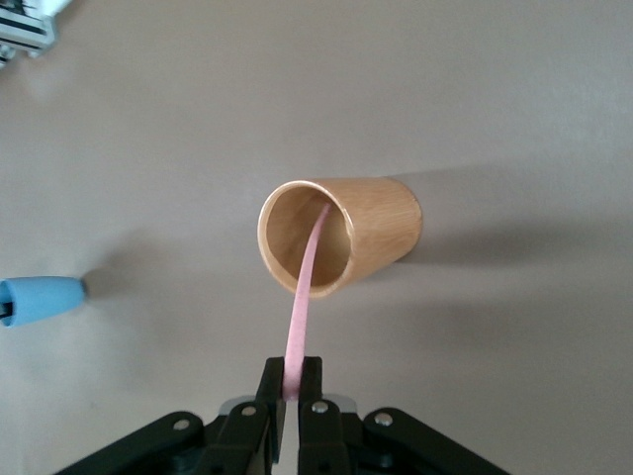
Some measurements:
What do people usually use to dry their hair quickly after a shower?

A hair dryer

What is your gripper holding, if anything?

My gripper is holding a thin, pink, stick-like object that tapers to a point.

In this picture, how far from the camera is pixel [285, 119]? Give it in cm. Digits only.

39.3

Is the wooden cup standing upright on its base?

No, it's on its side.

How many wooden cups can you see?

I can see one wooden cup.

